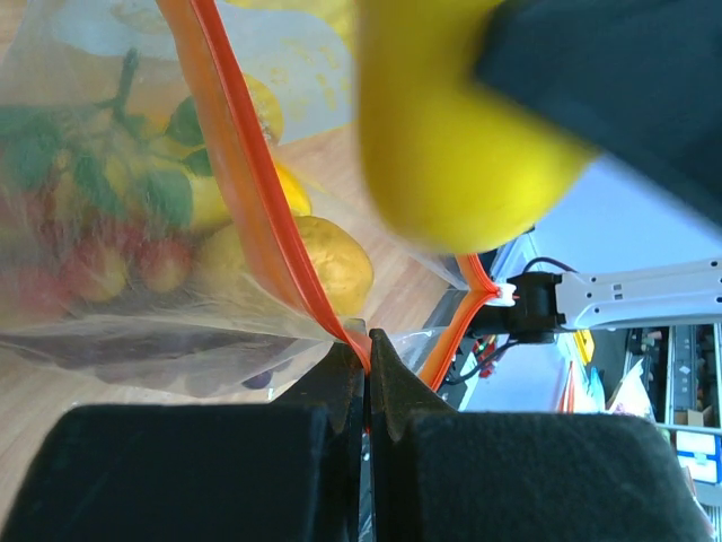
In this image, which is closer: pixel (554, 399) or pixel (337, 374)? -> Pixel (337, 374).
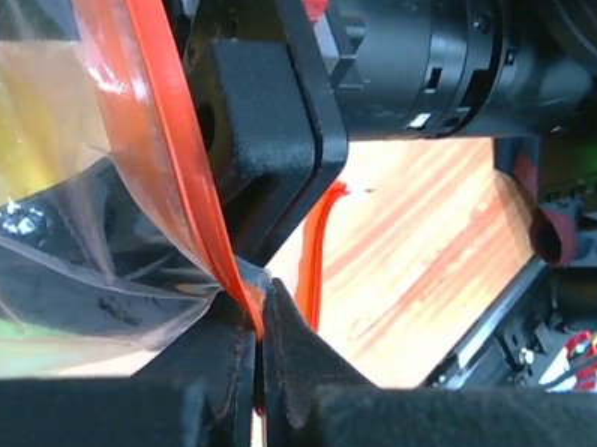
In this image, which is closer: pixel (224, 203) or pixel (438, 339)? -> Pixel (224, 203).
